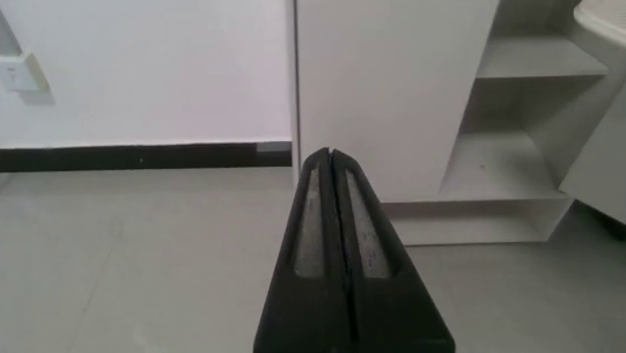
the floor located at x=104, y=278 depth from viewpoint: 61.8 cm
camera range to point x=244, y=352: 53.8 cm
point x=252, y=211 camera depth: 72.3 cm
